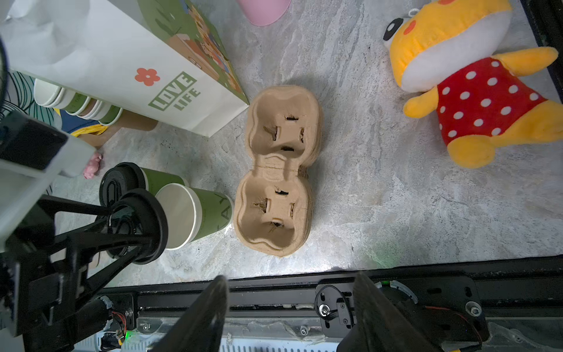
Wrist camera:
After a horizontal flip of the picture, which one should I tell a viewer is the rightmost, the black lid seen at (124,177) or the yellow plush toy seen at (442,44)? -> the black lid
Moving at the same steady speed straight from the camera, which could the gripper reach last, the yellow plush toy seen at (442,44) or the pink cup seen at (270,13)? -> the pink cup
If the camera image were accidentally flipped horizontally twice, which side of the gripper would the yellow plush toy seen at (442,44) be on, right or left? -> right
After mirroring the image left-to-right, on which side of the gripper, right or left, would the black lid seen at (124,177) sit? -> right
